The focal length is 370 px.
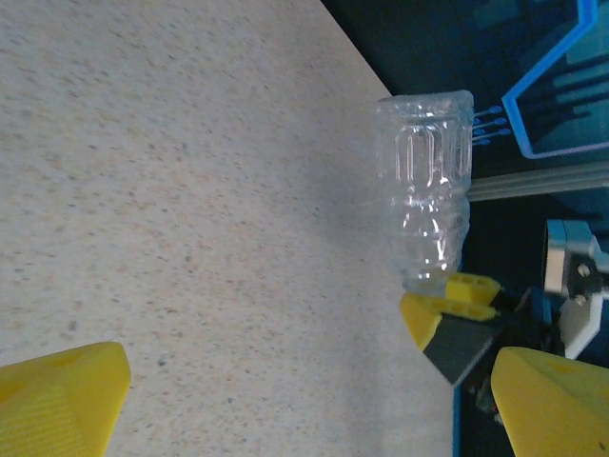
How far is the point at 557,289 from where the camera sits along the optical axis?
0.223 metres

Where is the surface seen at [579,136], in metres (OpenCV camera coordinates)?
(0.488, -0.162, 0.651)

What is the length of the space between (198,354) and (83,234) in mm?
117

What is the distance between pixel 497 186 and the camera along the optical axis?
82.3 centimetres

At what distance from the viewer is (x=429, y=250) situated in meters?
0.248

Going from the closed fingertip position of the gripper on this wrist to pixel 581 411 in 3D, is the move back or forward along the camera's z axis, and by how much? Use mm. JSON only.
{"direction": "back", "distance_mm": 30}

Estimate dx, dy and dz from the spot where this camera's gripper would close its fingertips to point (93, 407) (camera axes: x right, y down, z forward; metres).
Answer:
(-0.048, 0.005, -0.013)

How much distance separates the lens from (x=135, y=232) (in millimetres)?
242

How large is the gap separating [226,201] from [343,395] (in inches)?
10.33

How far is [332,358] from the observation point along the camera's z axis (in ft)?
1.328

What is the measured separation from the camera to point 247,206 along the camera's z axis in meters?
0.323

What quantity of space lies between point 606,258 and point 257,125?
27.7cm

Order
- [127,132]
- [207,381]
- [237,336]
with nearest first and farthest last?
[127,132], [207,381], [237,336]

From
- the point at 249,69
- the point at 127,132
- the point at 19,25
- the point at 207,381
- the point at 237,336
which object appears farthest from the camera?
the point at 249,69

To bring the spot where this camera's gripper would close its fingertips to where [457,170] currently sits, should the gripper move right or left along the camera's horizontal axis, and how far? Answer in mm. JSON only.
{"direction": "right", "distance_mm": 94}

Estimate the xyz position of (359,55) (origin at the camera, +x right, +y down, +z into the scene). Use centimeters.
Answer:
(7.6, -24.0, 51.4)

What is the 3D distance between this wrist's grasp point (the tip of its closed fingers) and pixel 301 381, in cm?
29.2

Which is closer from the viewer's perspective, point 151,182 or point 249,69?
point 151,182

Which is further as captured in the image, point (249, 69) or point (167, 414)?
point (249, 69)

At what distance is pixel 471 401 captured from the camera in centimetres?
74.2

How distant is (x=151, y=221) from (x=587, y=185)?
82.1 centimetres

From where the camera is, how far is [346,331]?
0.431m

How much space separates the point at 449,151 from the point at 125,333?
0.231 meters

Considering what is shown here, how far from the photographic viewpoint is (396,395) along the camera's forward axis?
519mm

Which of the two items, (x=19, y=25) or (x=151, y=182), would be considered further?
(x=151, y=182)

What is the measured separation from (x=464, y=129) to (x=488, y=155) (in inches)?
23.49

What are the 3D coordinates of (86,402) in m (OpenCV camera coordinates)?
(-0.046, 0.037, 0.078)
